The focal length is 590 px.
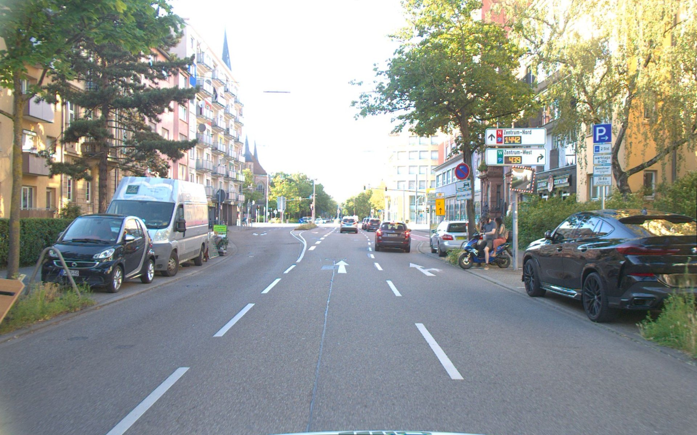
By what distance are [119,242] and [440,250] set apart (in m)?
15.5

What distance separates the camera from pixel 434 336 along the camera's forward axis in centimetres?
756

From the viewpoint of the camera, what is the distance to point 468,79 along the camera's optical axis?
17406 mm

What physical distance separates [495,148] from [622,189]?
7.42m

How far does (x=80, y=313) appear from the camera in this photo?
9504 mm

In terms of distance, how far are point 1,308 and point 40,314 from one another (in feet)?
3.20

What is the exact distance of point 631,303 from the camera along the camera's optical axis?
27.9 ft

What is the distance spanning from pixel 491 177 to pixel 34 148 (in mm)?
33964

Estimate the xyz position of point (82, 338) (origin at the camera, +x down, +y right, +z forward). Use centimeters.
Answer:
(155, -353, 762)

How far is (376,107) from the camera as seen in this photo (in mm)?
21934

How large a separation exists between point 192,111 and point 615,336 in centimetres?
6026

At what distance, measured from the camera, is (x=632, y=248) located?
8.41 metres

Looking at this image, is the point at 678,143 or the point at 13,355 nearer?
the point at 13,355

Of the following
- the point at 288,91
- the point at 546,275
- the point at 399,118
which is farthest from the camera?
the point at 288,91

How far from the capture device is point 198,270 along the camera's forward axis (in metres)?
17.7

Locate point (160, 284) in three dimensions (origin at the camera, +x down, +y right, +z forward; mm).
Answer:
(1588, -4589, 13864)

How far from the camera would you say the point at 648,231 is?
8.66m

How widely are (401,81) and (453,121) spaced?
3575mm

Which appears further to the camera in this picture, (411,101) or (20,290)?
(411,101)

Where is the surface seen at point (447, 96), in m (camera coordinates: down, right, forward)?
(-3.40, 2.83, 17.71)

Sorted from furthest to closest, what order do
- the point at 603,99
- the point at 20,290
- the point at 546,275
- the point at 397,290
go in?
the point at 603,99 → the point at 397,290 → the point at 546,275 → the point at 20,290

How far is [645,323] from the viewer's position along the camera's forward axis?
804 centimetres

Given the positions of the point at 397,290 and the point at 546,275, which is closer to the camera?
the point at 546,275
